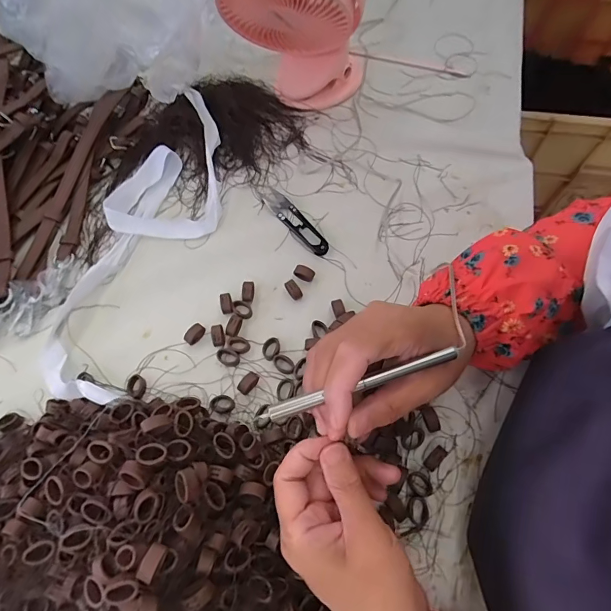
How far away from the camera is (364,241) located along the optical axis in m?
0.42

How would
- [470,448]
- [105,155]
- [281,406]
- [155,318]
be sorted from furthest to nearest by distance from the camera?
[105,155] → [155,318] → [470,448] → [281,406]

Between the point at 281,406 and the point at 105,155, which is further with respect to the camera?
the point at 105,155

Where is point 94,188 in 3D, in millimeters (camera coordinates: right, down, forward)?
(-243, -136, 466)

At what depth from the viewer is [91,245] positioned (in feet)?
1.45

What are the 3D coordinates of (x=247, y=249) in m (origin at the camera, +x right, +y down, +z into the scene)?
(-0.062, -0.059, 0.432)

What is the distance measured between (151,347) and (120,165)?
0.769ft

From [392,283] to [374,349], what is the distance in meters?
0.18

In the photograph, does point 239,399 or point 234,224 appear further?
point 234,224

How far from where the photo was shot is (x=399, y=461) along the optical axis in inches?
13.08

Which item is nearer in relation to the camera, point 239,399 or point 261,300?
point 239,399

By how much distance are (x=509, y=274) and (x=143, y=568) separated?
1.031 feet

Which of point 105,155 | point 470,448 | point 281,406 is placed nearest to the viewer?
point 281,406

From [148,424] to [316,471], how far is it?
0.13 metres

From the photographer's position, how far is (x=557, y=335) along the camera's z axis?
32.2cm

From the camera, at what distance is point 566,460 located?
23.1 centimetres

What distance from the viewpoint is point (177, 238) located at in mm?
437

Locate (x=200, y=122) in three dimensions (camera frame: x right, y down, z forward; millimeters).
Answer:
(-118, -206, 453)

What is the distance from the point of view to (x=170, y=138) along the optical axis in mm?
474

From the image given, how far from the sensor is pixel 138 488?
0.918 ft

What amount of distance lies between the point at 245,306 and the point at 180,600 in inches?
9.33

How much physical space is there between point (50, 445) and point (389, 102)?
50.4 cm

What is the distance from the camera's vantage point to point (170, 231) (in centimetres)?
43.4
